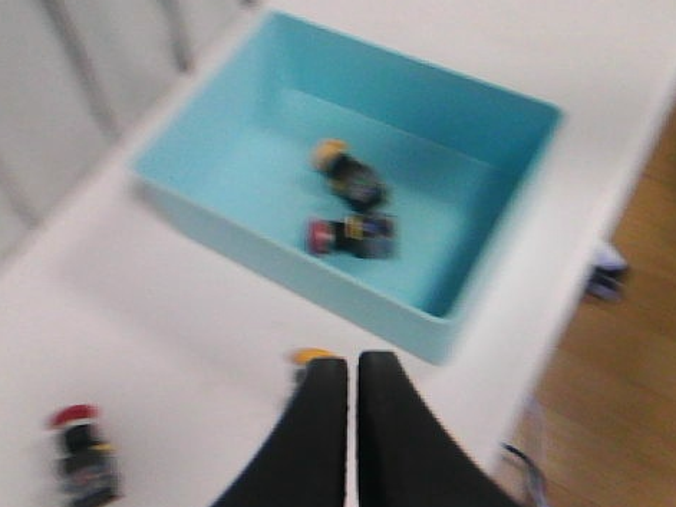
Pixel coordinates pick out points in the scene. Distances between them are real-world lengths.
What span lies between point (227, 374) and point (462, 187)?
0.932ft

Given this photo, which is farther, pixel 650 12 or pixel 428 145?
pixel 650 12

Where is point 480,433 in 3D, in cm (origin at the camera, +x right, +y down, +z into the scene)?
(11.3, 14.3, 56.6)

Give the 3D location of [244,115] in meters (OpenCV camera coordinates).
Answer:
(-0.094, -0.139, 0.707)

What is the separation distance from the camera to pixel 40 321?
2.179 feet

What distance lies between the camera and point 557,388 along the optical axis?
1349 millimetres

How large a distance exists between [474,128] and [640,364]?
88.5 cm

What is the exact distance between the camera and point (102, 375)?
2.064ft

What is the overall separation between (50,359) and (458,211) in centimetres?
39.4

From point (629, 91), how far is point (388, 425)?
739 millimetres

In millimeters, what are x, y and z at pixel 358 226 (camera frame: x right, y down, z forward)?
(18, -25, 634)

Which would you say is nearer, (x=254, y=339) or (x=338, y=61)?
(x=254, y=339)

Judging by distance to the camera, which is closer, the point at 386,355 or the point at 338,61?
the point at 386,355

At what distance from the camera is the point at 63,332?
656mm

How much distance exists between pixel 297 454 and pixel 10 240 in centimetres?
68.1

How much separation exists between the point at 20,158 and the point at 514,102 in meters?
0.45

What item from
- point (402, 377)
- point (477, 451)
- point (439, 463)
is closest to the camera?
point (439, 463)

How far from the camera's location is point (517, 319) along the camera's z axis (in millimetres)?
612

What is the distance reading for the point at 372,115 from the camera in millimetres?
744

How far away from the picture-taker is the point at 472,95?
640 mm

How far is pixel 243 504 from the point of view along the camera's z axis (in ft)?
0.24

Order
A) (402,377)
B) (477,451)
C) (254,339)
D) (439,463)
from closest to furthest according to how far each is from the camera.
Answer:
(439,463)
(402,377)
(477,451)
(254,339)

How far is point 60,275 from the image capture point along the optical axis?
27.05 inches
